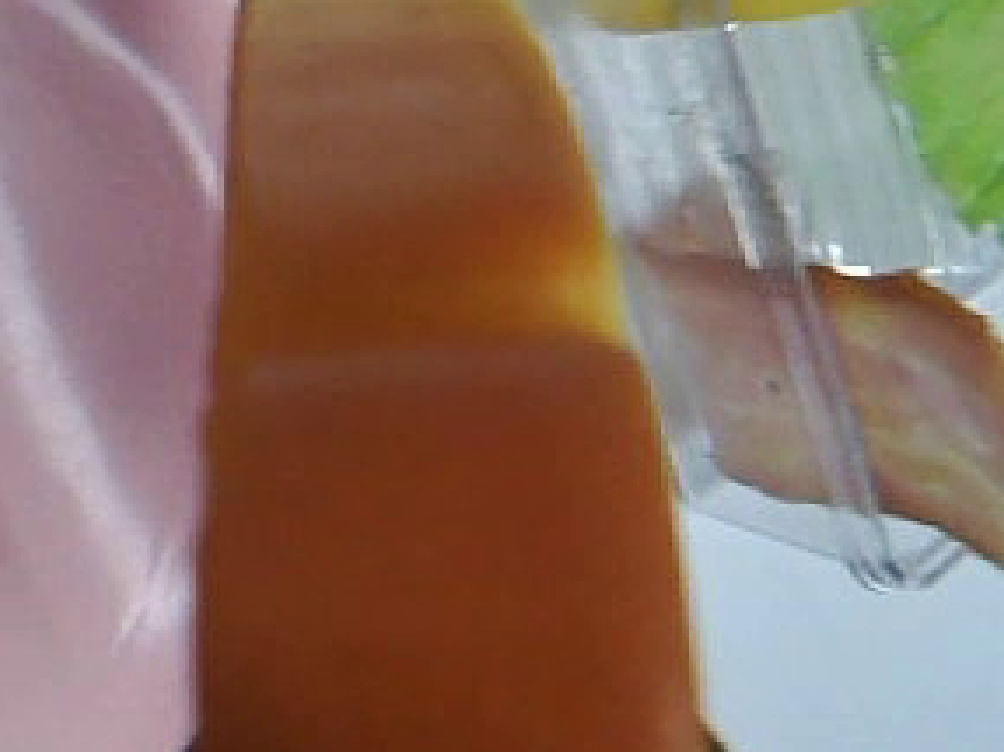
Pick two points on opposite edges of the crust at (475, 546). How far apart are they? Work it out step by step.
Real size ≈ 1.9 cm
Endpoints: (205, 552), (681, 542)
Size in the image = √((681 − 205)² + (552 − 542)²) = 476 px
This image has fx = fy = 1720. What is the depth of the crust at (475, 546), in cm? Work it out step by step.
Depth = focal length × real size ÷ size in the image = 1720 × 1.9 ÷ 476 = 6.9 cm
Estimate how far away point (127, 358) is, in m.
0.238
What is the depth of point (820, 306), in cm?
25.5
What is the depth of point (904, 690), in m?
0.361
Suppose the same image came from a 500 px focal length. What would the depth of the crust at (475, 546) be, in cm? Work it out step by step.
Depth = focal length × real size ÷ size in the image = 500 × 1.9 ÷ 476 = 2.0 cm
